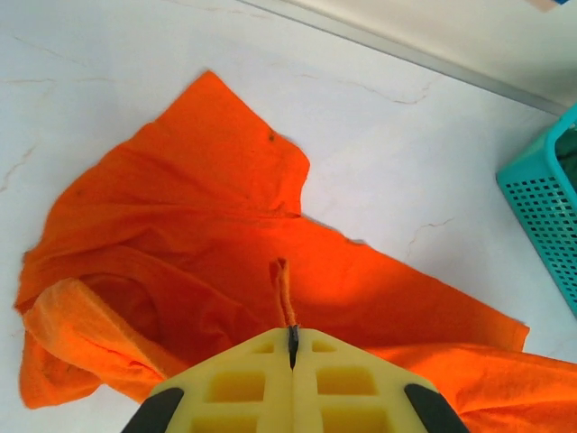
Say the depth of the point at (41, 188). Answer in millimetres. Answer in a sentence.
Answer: Seen from the camera, the point at (41, 188) lies at a depth of 308 millimetres.
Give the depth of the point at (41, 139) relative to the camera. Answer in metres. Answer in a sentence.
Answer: The distance from the camera to the point at (41, 139) is 0.314 metres.
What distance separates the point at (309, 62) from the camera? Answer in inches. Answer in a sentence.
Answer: The camera sees the point at (309, 62) at a depth of 17.0 inches.
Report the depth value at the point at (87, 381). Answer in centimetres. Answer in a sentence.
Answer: In camera coordinates, the point at (87, 381) has a depth of 27.5 centimetres.
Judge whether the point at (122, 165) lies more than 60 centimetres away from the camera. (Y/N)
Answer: N
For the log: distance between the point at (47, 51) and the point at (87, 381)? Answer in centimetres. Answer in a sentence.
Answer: Going straight from the point at (47, 51) to the point at (87, 381) covers 29.5 centimetres.
